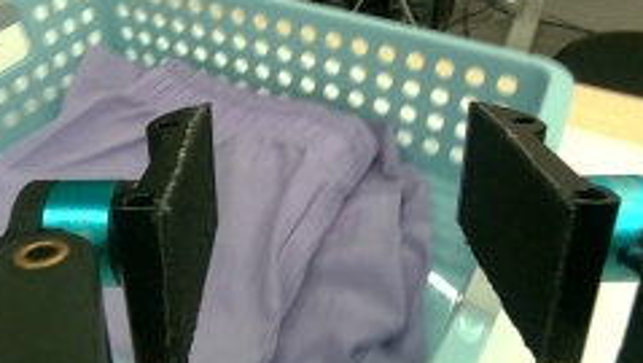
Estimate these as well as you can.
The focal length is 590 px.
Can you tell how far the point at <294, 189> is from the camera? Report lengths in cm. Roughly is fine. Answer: 27 cm
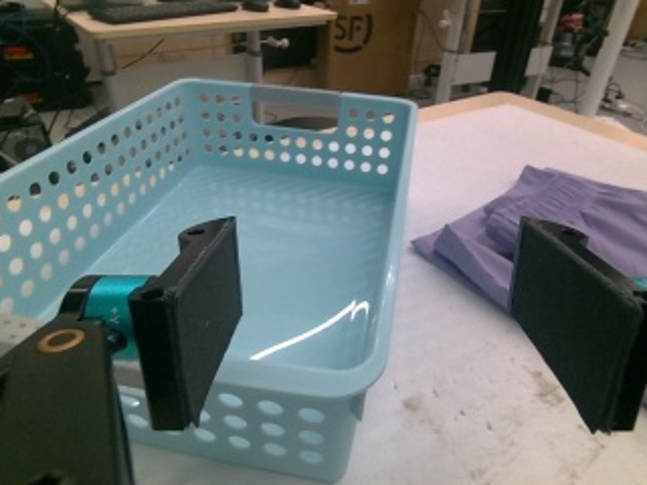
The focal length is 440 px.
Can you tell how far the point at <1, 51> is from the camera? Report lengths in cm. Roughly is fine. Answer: 214 cm
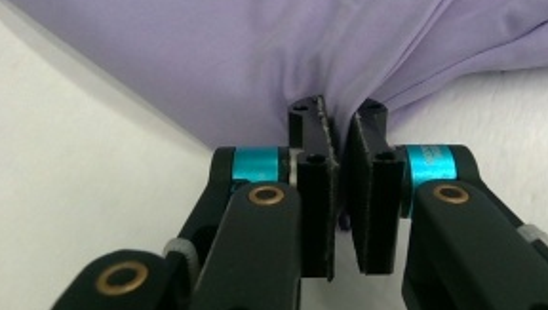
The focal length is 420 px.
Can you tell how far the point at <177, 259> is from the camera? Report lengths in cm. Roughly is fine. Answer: 6 cm
